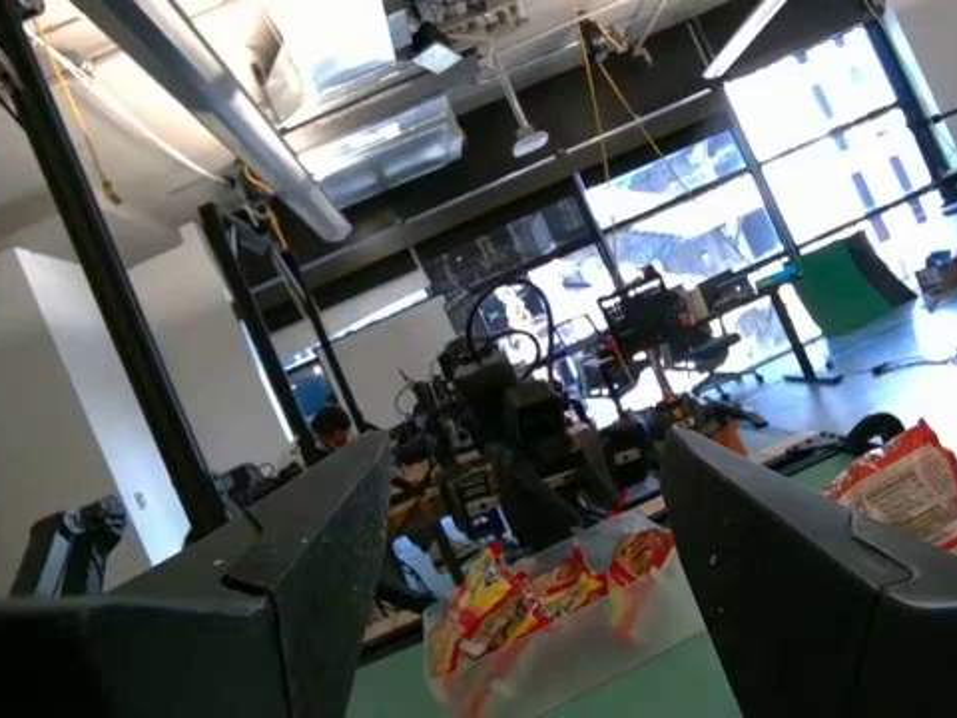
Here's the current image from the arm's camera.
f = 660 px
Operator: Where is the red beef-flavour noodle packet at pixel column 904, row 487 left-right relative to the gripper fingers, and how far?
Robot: 24.7 cm to the right
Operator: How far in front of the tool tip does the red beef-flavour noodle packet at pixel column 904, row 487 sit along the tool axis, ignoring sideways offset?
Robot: 24.6 cm
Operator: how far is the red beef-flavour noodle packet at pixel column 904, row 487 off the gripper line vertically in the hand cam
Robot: 15.6 cm down
